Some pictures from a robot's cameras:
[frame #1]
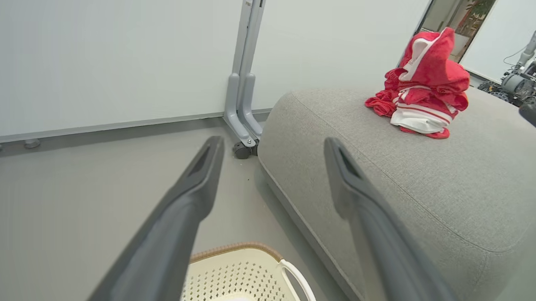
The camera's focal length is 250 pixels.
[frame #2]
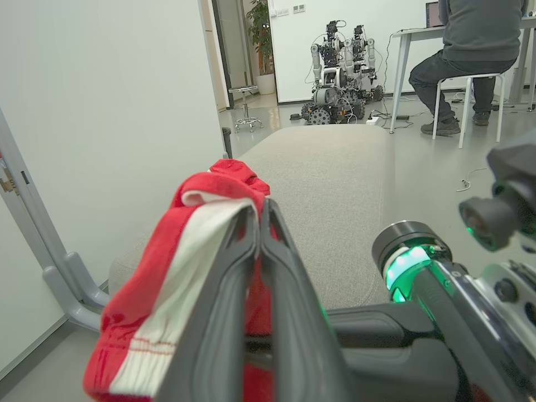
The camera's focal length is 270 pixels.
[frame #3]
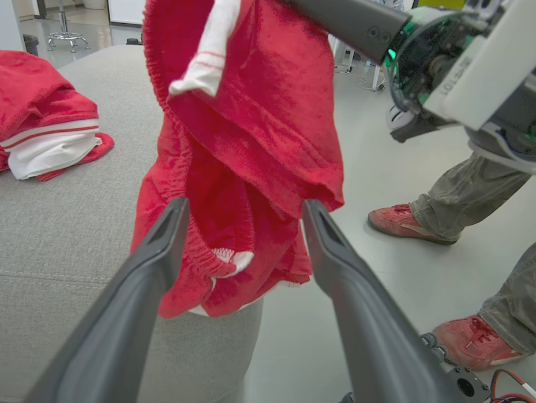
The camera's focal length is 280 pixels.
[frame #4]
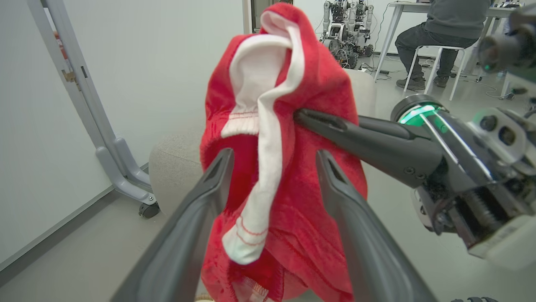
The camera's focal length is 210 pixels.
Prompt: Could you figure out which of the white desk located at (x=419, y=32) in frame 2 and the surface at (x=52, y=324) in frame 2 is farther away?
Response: It would be the white desk located at (x=419, y=32) in frame 2.

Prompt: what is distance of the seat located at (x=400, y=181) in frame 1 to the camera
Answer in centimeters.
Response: 42.5 cm.

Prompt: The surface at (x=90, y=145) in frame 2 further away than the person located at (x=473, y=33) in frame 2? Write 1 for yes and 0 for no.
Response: 0

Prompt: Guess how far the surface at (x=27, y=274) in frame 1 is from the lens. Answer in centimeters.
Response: It's about 47.4 cm away.

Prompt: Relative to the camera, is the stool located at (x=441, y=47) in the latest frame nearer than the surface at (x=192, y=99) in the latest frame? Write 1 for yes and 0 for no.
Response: 0

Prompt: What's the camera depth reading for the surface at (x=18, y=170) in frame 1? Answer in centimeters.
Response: Its depth is about 63.5 cm.

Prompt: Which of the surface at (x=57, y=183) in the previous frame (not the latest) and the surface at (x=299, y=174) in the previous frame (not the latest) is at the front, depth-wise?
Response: Pretty sure it's the surface at (x=299, y=174) in the previous frame (not the latest).

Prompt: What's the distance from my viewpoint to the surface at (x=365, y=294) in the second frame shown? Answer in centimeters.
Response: The depth is 41.4 cm.

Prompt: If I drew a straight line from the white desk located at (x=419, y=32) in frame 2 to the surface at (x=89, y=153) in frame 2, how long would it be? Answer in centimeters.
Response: 227.5 cm or so.

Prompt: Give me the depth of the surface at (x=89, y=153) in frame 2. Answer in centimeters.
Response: Roughly 79.2 cm from the viewpoint.

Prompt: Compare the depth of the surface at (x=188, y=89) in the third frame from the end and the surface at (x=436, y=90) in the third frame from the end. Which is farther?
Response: Farther: the surface at (x=436, y=90) in the third frame from the end

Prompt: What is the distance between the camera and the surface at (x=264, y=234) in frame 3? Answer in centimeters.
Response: The surface at (x=264, y=234) in frame 3 sits about 17.3 cm away.

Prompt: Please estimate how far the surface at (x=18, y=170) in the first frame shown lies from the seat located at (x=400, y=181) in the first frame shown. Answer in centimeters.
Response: Looks like 90.3 cm.

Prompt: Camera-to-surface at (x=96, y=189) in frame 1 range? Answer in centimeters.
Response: Estimated at 65.4 cm.

